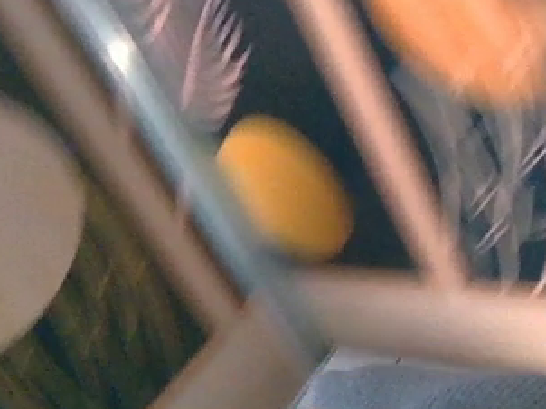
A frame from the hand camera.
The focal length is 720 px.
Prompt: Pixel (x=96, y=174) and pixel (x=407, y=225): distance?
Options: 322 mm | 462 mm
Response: 322 mm

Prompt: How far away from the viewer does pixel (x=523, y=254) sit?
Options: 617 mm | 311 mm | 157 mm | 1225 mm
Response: 617 mm

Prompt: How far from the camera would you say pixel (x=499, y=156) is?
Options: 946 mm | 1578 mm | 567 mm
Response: 567 mm

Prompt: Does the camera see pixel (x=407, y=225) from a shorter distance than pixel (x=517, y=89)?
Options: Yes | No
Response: No

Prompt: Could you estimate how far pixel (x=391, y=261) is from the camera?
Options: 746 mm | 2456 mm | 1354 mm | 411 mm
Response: 746 mm

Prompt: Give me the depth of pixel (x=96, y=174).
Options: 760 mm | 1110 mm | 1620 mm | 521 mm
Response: 760 mm

